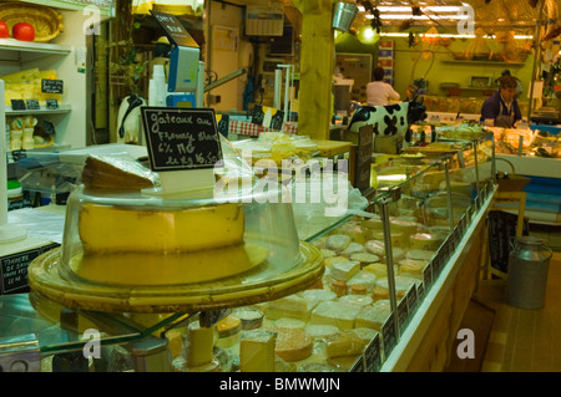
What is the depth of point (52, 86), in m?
5.984
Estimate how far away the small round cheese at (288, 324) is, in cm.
201.2
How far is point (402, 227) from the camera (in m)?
3.018
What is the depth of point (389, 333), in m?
1.888
